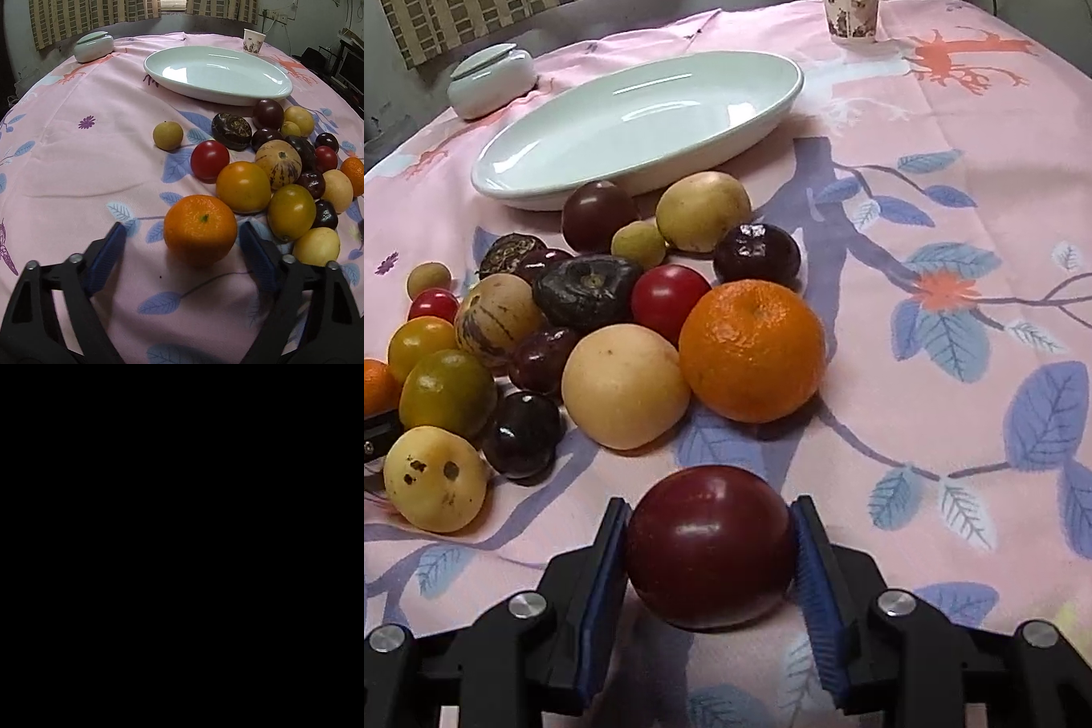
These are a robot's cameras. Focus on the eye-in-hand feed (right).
What depth would a depth sensor at the camera report for the plate at pixel (638,111) in centimeters? Roughly is fine. Say it as you would aloud. Answer: thirty-eight centimetres
What depth would a depth sensor at the camera report for the pale yellow fruit at pixel (627,387) in centimeters? Roughly is fine. Say it as you would aloud. Answer: fifteen centimetres
What depth would a depth sensor at the camera report for the dark red round fruit at pixel (707,555) in centimeters? Roughly is fine. Say it as you would aloud. Answer: nine centimetres
How wide must the gripper open to fit around the pale yellow fruit at pixel (627,387) in centimeters? Roughly is fine. Say it as you would aloud. Answer: four centimetres
